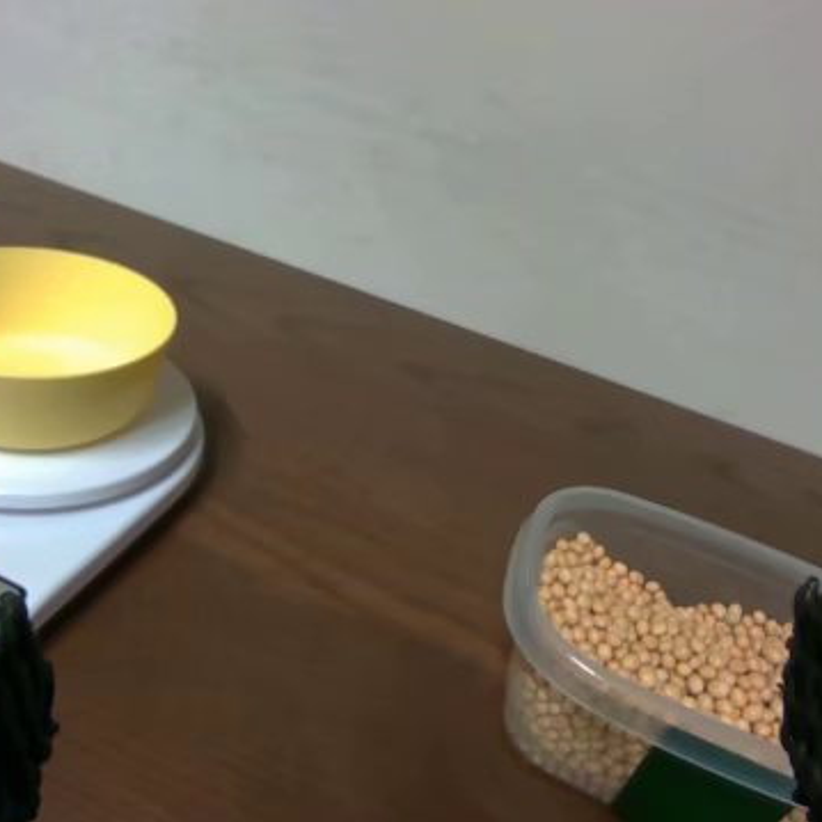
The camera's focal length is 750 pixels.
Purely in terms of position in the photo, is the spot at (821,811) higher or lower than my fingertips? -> Lower.
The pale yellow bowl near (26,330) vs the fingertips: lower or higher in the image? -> Higher.
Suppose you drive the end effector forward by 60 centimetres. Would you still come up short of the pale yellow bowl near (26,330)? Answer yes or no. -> No.
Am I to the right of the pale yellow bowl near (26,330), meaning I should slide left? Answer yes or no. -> Yes.
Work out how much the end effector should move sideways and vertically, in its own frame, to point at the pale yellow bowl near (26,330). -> Left 18.3 centimetres / down 4.3 centimetres.
